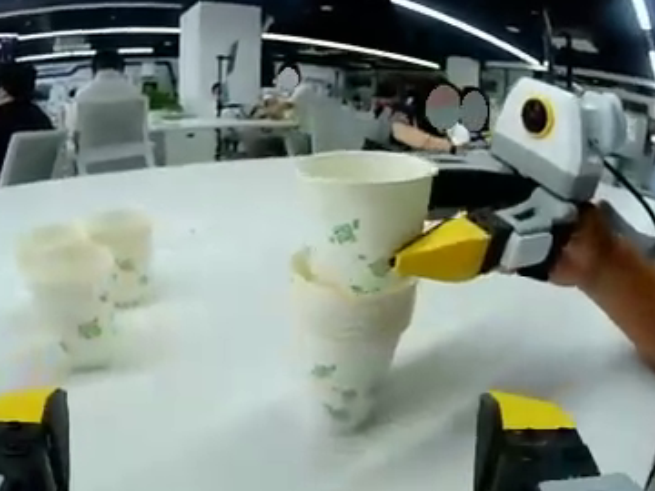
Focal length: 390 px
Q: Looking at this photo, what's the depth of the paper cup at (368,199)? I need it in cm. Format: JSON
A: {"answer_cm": 15.7}
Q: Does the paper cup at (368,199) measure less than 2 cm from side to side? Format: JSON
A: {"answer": false}
